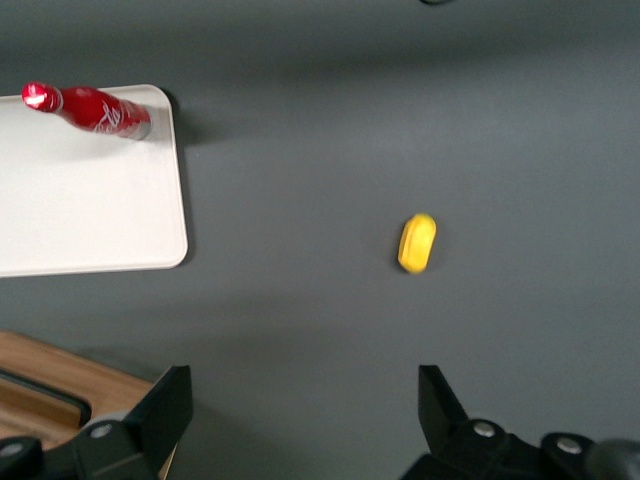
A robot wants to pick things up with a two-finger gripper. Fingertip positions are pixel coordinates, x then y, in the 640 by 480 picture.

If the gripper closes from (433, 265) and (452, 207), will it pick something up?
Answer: No

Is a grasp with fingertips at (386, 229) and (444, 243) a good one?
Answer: Yes

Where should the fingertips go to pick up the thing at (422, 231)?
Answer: [[390, 233], [438, 245]]

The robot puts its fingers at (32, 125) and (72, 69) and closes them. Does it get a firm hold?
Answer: Yes

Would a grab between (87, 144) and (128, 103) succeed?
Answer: No

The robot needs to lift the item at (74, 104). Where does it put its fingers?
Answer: [[43, 133], [80, 77]]

